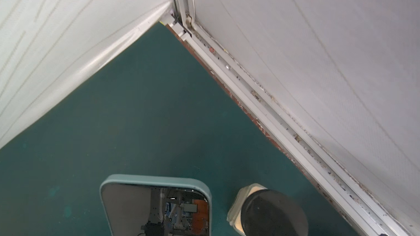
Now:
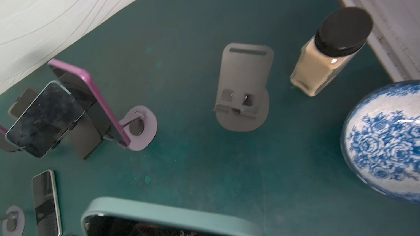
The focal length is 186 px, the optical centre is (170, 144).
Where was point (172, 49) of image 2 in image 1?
[82, 187]
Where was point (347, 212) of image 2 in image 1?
out of view
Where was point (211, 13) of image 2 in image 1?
[120, 138]
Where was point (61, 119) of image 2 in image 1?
out of view
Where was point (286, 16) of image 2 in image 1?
[201, 137]
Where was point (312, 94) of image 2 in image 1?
hidden
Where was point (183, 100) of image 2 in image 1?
out of view
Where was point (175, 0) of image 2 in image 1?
[77, 125]
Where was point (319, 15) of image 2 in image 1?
[235, 133]
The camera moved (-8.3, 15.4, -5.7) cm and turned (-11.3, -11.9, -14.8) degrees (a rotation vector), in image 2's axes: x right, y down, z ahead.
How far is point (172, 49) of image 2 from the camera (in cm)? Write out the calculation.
Match in image 1: (82, 187)
Lens distortion: small, but non-square pixels can throw off triangulation
Depth ≈ 37.4 cm
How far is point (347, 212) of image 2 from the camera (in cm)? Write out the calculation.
Match in image 1: out of view, so can't triangulate
Depth ≈ 24.1 cm
